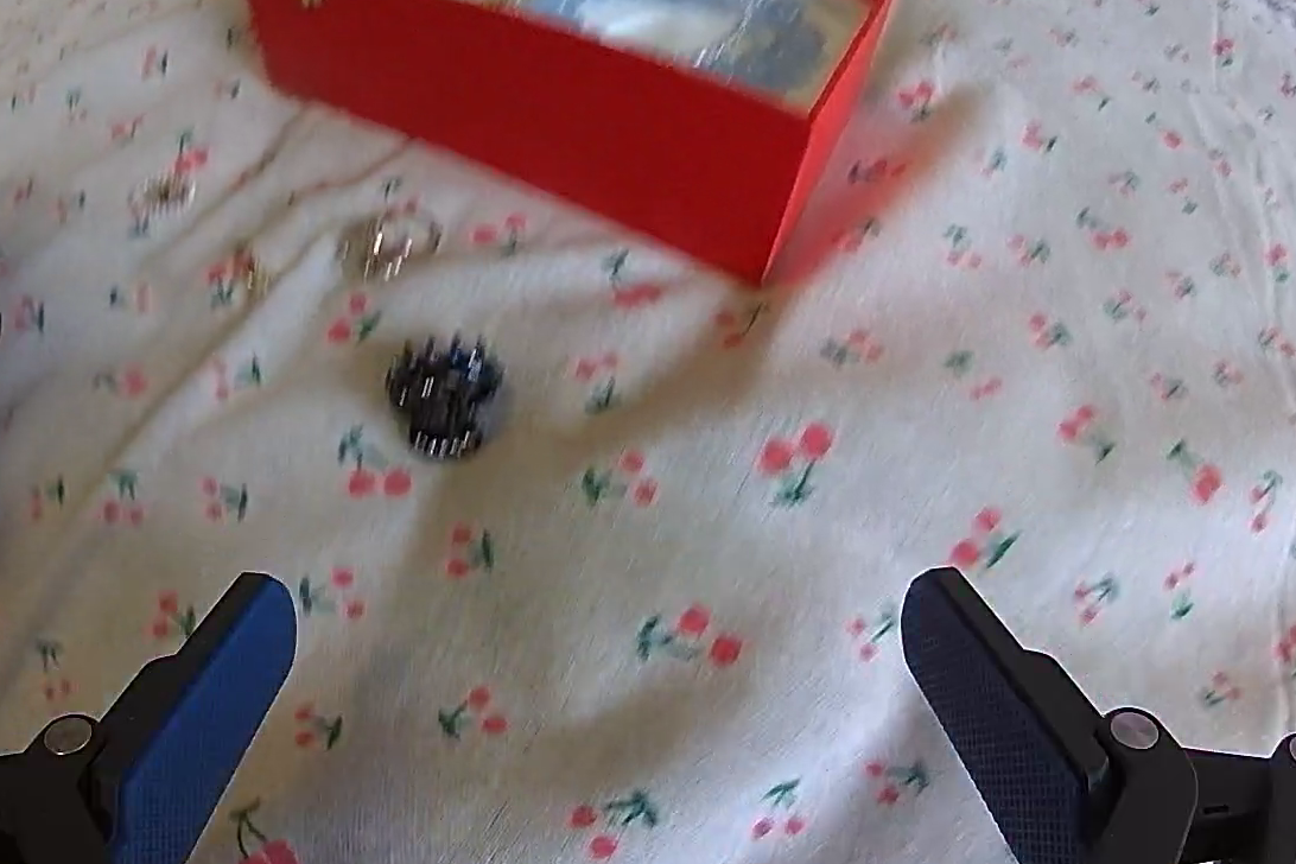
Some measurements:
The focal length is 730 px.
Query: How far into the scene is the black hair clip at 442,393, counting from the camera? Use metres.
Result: Around 0.155 m.
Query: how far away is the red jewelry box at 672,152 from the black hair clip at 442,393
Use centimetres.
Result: Around 7.4 cm.
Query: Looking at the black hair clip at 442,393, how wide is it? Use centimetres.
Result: Around 2.3 cm.
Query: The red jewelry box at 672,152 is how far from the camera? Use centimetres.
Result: Around 15.9 cm.
